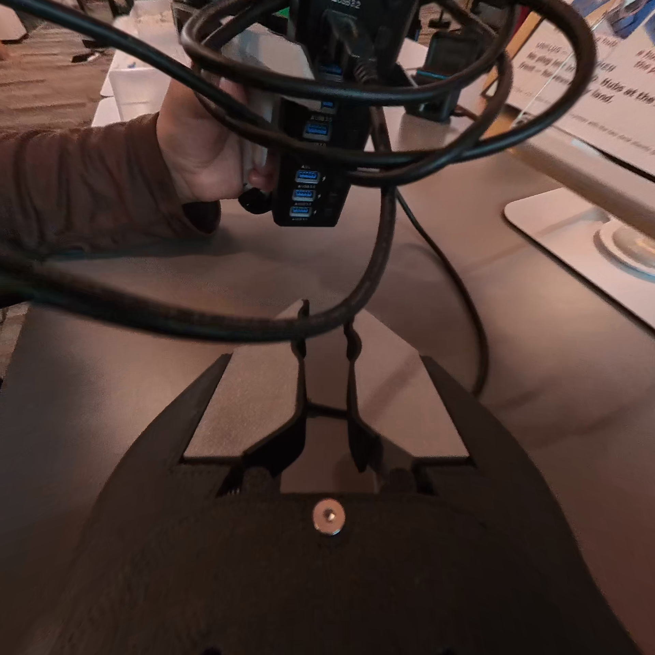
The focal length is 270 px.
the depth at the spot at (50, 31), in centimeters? 386.5 centimeters
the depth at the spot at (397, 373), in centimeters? 8.8 centimeters
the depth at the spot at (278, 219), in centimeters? 19.7 centimeters
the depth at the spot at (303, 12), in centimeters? 11.2 centimeters
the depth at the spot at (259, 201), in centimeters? 23.8 centimeters
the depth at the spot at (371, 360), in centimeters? 9.3 centimeters
